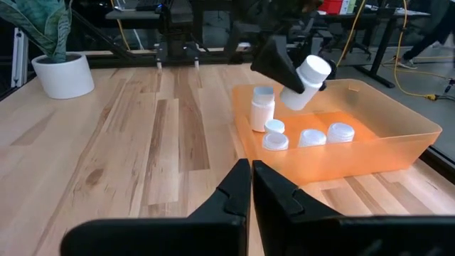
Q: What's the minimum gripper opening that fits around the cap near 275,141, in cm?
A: 3 centimetres.
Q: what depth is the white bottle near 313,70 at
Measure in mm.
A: 281 millimetres.
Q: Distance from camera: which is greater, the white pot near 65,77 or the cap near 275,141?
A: The white pot.
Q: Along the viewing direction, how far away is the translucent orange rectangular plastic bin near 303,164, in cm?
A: 28 centimetres.
